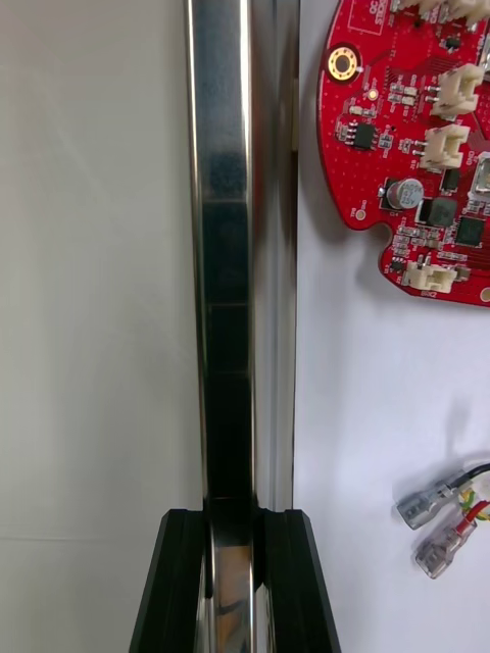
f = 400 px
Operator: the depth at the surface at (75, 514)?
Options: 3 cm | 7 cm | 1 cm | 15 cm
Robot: 15 cm
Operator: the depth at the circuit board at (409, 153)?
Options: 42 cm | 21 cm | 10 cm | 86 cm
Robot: 10 cm
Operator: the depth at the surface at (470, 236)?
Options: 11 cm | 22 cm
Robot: 11 cm
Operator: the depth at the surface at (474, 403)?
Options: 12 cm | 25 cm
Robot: 12 cm
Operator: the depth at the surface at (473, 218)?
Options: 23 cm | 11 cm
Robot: 11 cm
